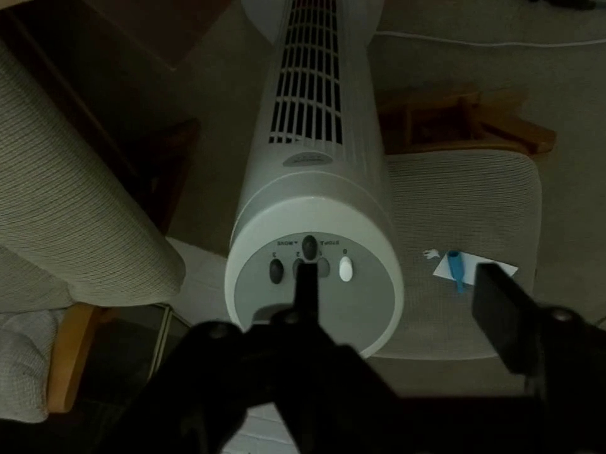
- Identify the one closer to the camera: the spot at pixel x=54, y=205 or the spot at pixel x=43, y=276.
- Closer: the spot at pixel x=54, y=205
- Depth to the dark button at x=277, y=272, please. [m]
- About 0.365m.
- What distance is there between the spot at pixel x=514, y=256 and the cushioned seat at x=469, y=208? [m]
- About 0.143m apart.
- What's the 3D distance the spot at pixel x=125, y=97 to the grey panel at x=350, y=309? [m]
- Around 0.932m, point to point.
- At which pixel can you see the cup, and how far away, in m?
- I don't see any cup in this image.
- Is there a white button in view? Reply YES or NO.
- YES.
